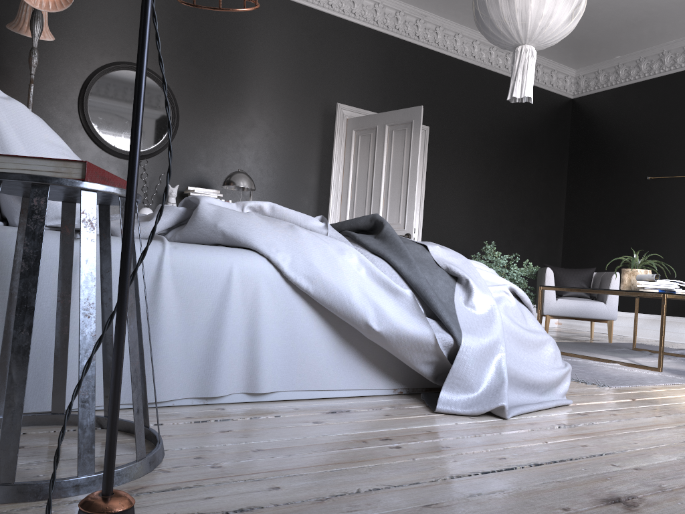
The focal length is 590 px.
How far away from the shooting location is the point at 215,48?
6.11m

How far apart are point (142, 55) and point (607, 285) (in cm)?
675

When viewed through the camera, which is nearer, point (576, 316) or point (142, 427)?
point (142, 427)

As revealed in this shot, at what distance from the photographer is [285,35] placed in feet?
21.4

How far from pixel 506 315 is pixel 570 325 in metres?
6.83

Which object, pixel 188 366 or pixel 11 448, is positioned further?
pixel 188 366

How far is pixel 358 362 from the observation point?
2.49 m

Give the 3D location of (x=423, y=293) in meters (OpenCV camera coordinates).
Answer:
(0.33, 0.10, 2.42)

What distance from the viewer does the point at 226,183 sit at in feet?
18.3

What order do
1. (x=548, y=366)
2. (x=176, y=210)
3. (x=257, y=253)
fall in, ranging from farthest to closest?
(x=548, y=366)
(x=176, y=210)
(x=257, y=253)

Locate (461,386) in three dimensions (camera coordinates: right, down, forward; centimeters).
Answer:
(47, 46, 234)

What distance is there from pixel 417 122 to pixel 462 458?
502 centimetres

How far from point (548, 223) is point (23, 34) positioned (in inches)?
284

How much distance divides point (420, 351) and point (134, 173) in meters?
1.78

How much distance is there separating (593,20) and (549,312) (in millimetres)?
3700

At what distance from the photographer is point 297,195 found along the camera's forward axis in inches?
262

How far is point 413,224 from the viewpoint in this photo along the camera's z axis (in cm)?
622

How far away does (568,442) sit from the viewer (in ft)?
6.59

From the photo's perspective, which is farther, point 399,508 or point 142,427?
point 142,427

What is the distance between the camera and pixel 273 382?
89.4 inches

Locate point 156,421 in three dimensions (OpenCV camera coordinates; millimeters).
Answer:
(-591, 483, 1882)

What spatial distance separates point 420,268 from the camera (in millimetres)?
2570

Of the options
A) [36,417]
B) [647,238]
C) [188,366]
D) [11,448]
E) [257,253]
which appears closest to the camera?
[11,448]
